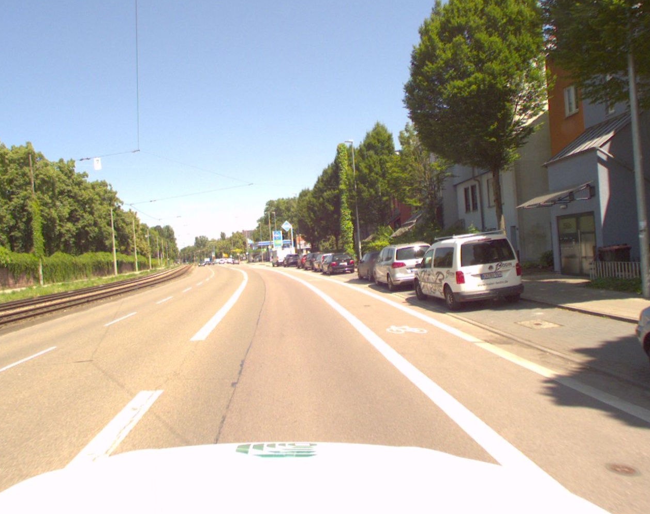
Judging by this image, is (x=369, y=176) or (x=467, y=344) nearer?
(x=467, y=344)

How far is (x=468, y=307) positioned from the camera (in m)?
13.4

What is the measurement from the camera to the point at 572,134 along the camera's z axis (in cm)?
2191

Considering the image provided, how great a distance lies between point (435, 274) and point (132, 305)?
1220 cm

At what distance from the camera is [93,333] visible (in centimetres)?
1170

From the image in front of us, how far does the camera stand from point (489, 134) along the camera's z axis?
66.4 feet

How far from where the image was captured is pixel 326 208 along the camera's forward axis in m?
50.5

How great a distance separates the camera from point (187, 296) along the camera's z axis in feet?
71.1

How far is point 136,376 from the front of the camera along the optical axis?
665 cm

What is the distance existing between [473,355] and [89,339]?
7997mm

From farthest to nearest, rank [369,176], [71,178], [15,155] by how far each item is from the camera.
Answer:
[71,178] > [15,155] > [369,176]

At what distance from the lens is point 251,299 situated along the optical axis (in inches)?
684

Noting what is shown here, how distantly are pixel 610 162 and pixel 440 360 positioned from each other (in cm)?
1185

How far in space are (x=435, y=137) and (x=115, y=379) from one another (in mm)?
18185

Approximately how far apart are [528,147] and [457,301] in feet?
48.3

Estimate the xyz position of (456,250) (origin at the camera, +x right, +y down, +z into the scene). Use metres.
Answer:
(3.17, -0.16, 12.87)

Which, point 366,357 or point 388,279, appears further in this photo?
point 388,279

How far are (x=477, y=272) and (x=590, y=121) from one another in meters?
9.71

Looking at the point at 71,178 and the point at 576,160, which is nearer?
the point at 576,160

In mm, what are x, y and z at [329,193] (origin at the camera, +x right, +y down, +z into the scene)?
(139, -6177, 49966)

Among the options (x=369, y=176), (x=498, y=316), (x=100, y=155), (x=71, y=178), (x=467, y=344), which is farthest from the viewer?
(x=71, y=178)

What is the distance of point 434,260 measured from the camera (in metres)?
14.3

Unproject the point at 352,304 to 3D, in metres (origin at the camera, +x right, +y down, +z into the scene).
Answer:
(0.72, 1.40, 15.33)
